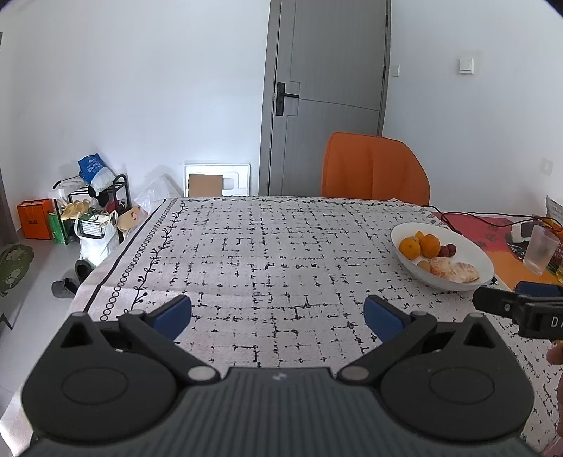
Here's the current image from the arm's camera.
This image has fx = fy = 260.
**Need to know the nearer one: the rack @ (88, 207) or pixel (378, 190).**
pixel (378, 190)

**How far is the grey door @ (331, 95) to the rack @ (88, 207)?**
around 1.9 m

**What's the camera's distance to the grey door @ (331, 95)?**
around 1.6 m

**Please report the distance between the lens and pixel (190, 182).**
around 1.7 m

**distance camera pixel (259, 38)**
around 1.4 m

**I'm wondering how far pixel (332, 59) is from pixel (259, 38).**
around 0.5 m

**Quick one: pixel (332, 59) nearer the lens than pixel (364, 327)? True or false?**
false

